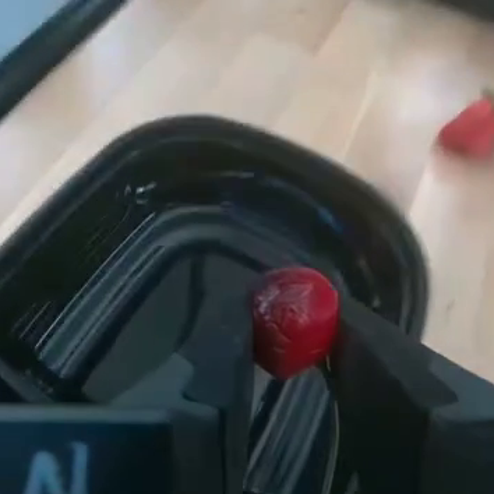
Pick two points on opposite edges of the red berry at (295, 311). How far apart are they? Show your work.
True size ≈ 2.1 cm
Edges: (295, 268), (295, 374)
Size in pixels = 374 - 268 = 106 px
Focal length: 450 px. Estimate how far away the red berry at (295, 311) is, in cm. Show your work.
Depth = focal length * true size / size in pixels = 450 * 2.1 / 106 = 8.9 cm
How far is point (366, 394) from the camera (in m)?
0.07
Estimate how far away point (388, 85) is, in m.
0.31
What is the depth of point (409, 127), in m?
0.29
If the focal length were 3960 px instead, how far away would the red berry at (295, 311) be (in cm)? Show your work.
Depth = focal length * true size / size in pixels = 3960 * 2.1 / 106 = 78.5 cm
